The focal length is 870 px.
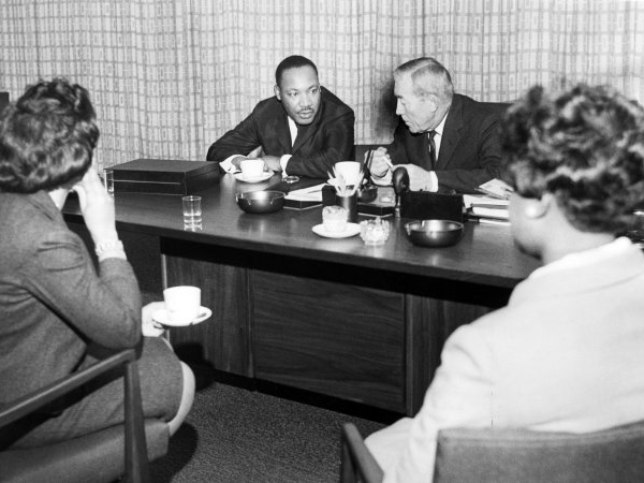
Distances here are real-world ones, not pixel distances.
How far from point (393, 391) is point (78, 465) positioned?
112 centimetres

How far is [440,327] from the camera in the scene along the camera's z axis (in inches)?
99.3

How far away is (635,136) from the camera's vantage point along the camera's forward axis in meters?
1.21

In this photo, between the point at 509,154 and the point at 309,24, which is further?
the point at 309,24

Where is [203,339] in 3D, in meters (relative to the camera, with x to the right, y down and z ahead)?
(-0.42, 0.35, 3.07)

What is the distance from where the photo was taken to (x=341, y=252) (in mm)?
2363

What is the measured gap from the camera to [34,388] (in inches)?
71.7

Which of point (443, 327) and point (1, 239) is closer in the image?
point (1, 239)

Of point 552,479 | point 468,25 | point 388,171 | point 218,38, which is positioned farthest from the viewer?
point 218,38

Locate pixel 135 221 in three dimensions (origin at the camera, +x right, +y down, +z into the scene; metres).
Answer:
(-0.60, -0.06, 2.82)

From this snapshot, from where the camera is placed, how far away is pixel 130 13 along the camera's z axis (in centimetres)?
572

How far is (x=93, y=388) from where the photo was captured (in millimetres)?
1959

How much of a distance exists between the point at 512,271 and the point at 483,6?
263 cm

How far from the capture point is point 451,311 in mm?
2499

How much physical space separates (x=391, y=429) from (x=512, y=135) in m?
0.67

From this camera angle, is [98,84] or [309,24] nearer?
[309,24]

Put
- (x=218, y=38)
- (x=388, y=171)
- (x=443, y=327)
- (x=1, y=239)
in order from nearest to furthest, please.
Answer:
(x=1, y=239), (x=443, y=327), (x=388, y=171), (x=218, y=38)

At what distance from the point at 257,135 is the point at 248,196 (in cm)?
139

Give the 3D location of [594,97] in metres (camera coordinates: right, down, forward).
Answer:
(0.38, -0.20, 1.22)

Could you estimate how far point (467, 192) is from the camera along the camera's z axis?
326cm

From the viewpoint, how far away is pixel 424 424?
3.97 feet

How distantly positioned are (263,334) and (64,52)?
3931 mm

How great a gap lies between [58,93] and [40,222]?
313mm
